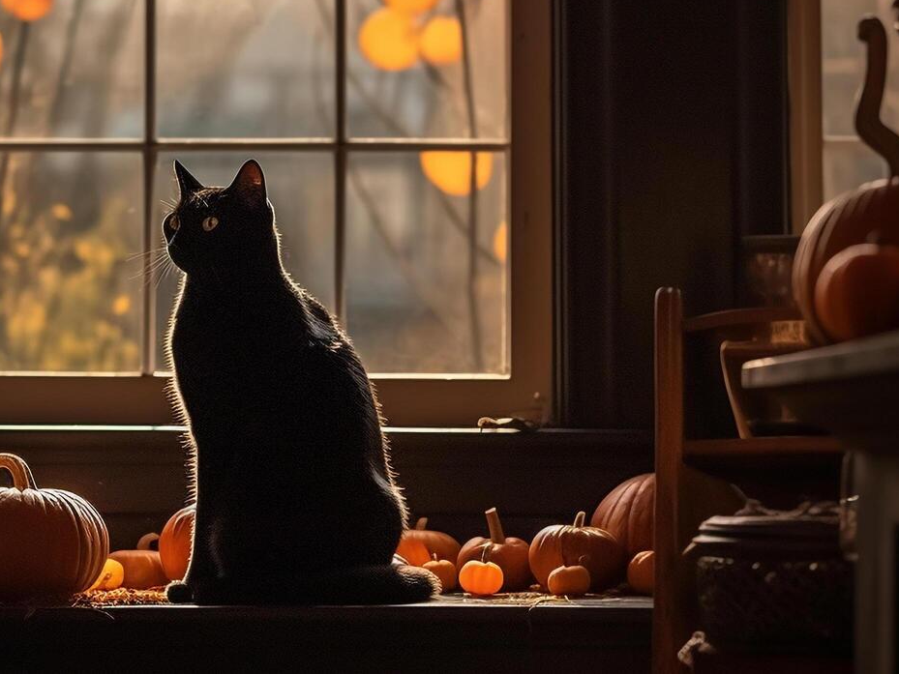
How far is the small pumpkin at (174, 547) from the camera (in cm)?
309.2
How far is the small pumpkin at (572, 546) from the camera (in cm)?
304.5
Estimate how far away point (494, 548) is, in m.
3.117
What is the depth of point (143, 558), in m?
3.119
